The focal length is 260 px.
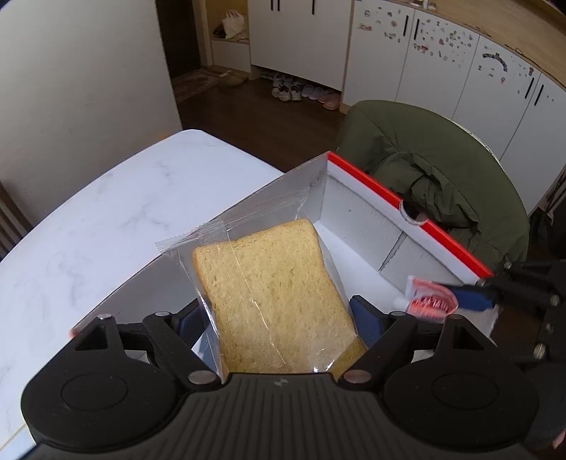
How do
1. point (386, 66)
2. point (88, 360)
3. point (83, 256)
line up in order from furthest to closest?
point (386, 66), point (83, 256), point (88, 360)

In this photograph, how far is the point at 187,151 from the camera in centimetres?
41.7

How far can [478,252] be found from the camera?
390 millimetres

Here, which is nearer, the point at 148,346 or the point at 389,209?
the point at 148,346

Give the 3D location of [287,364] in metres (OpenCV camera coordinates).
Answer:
(0.003, 0.064, 0.121)

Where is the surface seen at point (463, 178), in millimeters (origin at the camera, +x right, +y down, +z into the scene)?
(341, -107, 401)

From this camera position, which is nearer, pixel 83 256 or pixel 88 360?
pixel 88 360

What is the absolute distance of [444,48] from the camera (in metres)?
1.002

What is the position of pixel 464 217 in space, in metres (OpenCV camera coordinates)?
(0.349, -0.036, 0.417)

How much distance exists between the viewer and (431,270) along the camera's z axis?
217 millimetres

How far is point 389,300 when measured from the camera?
0.880ft

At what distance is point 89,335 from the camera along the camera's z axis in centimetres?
7.3

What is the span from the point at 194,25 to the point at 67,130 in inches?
87.51

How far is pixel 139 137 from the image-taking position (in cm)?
103.1

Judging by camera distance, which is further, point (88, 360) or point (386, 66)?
point (386, 66)

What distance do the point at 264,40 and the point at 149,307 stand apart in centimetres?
234.5

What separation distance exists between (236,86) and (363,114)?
6.995 feet

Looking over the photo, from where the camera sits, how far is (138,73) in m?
0.831

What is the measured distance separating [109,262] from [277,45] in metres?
2.171

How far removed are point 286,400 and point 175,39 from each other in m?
3.027

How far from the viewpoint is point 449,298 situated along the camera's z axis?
15.7cm

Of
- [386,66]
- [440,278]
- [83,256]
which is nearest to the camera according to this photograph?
[440,278]

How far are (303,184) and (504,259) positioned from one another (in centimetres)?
41.2
